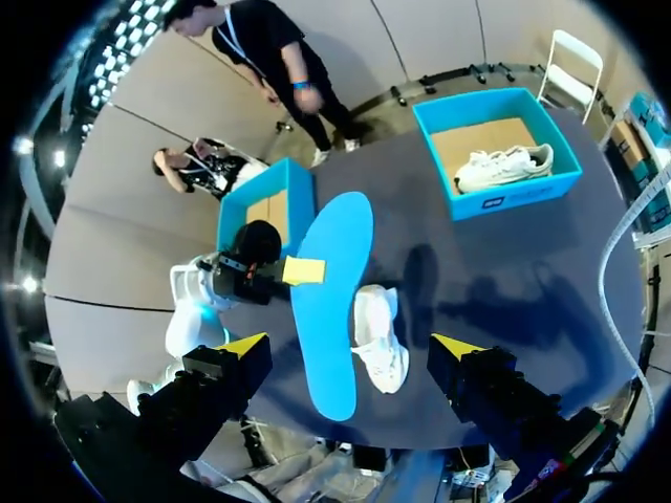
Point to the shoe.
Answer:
[380,336]

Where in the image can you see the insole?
(333,303)

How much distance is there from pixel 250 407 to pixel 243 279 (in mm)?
874

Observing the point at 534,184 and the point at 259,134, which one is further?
the point at 259,134

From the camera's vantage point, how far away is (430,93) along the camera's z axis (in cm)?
143.6

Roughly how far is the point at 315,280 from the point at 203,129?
209.1 centimetres

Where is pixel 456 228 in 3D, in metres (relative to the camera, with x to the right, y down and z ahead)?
(0.273, -0.074, 0.519)

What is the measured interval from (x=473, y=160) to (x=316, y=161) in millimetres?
1515

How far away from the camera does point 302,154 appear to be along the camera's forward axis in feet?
6.234

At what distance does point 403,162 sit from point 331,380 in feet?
1.999

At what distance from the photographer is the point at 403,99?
1483mm

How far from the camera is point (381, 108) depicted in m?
1.606

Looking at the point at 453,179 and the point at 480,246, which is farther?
the point at 453,179

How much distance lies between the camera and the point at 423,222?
0.562 metres

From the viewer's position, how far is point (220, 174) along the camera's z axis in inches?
53.91

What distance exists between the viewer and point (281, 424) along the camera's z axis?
658mm

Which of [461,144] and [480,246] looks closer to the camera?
[480,246]

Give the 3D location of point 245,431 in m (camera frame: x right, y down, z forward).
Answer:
(-1.133, 1.879, 1.634)

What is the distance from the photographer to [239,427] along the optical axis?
162.2 centimetres
